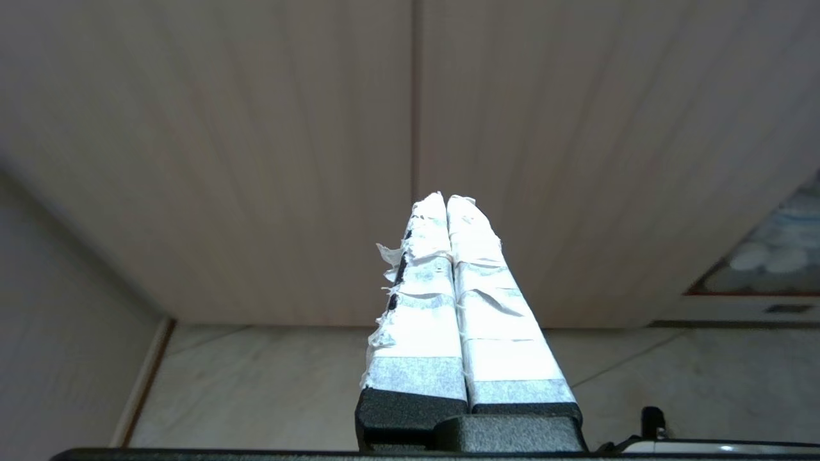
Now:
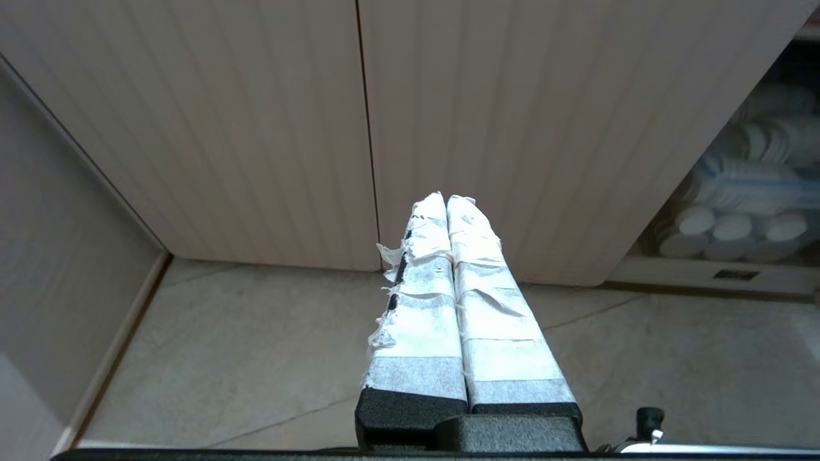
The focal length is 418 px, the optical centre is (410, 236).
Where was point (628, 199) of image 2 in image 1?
[691, 247]
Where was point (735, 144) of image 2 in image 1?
hidden
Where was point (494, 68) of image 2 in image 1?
[567, 129]
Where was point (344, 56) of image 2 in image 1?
[394, 122]
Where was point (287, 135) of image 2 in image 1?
[318, 203]
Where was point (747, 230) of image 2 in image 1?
[801, 263]
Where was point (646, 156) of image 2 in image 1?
[721, 207]
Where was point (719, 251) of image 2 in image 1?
[767, 282]
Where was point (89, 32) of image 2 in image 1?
[87, 108]
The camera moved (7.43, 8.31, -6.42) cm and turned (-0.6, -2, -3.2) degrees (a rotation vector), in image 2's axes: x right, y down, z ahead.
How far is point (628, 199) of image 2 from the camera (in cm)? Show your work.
In image 1: (691, 247)
Lens distortion: small
Without the rotation = (691, 247) rotated by (0.6, 2, 3.2) degrees = (712, 259)
Parallax in x = 712 - 628 = 84 px
Pixels from centre = 712 - 410 = 302 px
Depth = (focal length * move right - pixels from centre * move ahead) / parallax = (418 * 7.43 - 302 * (-6.42)) / 84 = (3105.74 - (-1938.84)) / 84 = 5044.58 / 84 = 60.1 cm
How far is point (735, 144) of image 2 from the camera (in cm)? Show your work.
In image 1: hidden, so can't triangulate
Depth ≈ 69.8 cm
